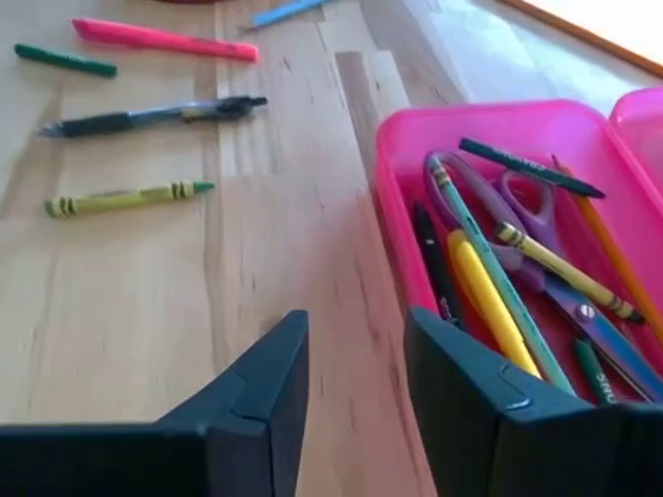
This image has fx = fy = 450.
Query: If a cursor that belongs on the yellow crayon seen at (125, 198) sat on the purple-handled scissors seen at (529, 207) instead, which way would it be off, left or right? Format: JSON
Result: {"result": "right"}
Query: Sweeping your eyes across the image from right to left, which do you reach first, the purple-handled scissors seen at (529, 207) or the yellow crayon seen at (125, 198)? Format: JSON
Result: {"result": "the purple-handled scissors"}
